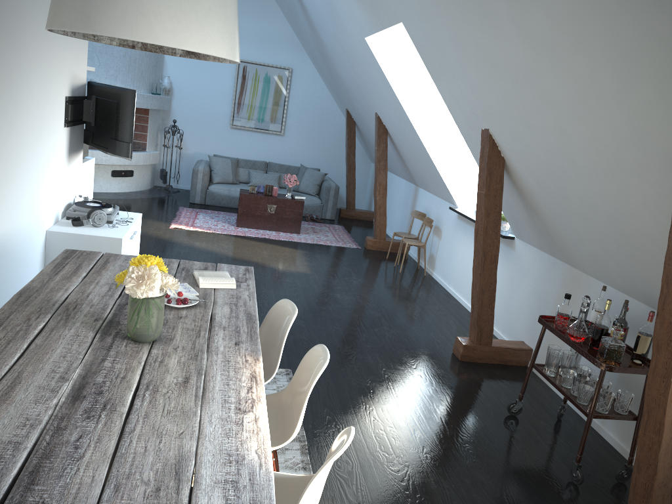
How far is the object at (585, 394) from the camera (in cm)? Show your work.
Endpoints: (587, 384), (584, 405)
Real span ≈ 12.9 cm
Span in the image = √((587 − 584)² + (405 − 384)²) = 21 px
Focal length ≈ 580 px
Depth = focal length × real span / span in the image = 580 × 12.9 / 21 = 356.3 cm
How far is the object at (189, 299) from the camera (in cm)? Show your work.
Endpoints: (176, 299), (205, 300)
Real span ≈ 14.4 cm
Span in the image = √((205 − 176)² + (300 − 299)²) = 29 px
Depth = focal length × real span / span in the image = 580 × 14.4 / 29 = 288.0 cm
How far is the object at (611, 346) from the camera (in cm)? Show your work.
Endpoints: (618, 327), (607, 364)
Real span ≈ 21.3 cm
Span in the image = √((618 − 607)² + (364 − 327)²) = 39 px
Depth = focal length × real span / span in the image = 580 × 21.3 / 39 = 316.8 cm
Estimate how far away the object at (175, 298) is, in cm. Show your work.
Endpoints: (165, 300), (199, 301)
Real span ≈ 17.0 cm
Span in the image = √((199 − 165)² + (301 − 300)²) = 34 px
Depth = focal length × real span / span in the image = 580 × 17.0 / 34 = 290.0 cm
